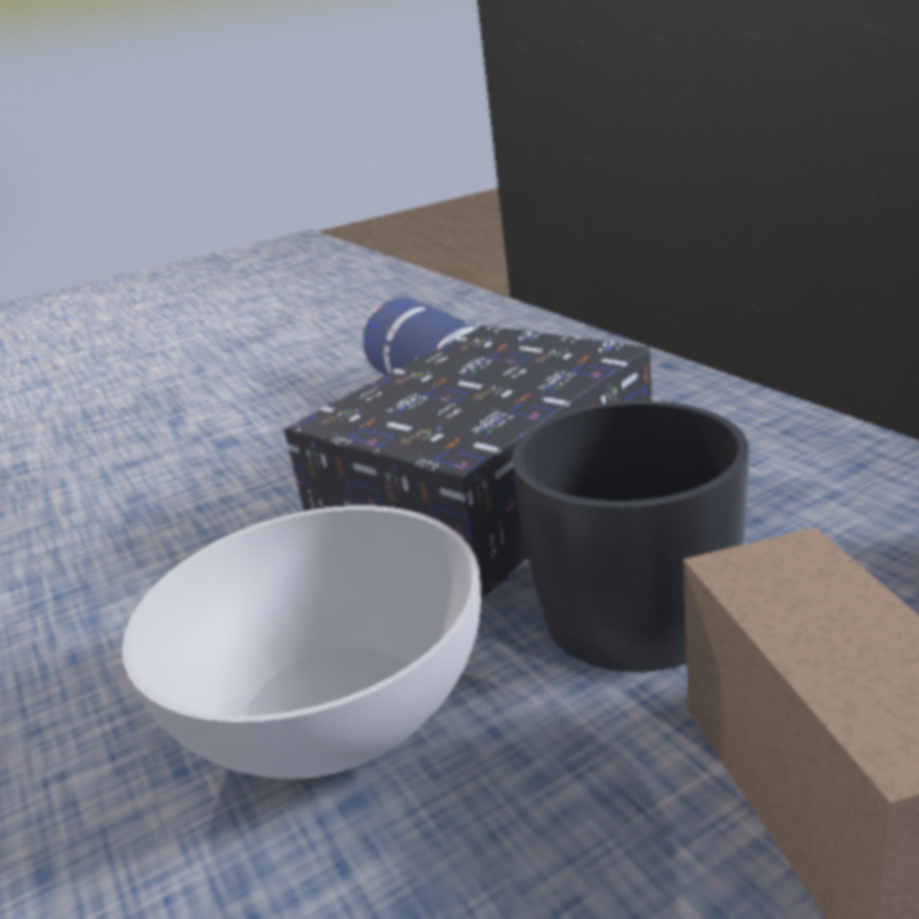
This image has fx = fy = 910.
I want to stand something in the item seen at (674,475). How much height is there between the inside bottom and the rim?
Roughly 0.085 metres
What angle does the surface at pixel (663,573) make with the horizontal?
Roughly 87°
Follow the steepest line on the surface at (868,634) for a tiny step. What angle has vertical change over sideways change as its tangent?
Roughly 0°
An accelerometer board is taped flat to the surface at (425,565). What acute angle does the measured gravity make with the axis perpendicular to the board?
Roughly 70°
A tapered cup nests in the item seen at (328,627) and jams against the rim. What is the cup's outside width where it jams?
Roughly 0.137 metres
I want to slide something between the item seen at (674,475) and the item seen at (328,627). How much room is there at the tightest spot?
Roughly 0.029 metres
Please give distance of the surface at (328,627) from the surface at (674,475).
Roughly 0.183 metres
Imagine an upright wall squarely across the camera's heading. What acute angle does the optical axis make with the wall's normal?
Roughly 26°
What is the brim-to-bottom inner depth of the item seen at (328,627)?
Roughly 0.057 metres
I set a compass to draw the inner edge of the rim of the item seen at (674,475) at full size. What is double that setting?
Roughly 0.094 metres
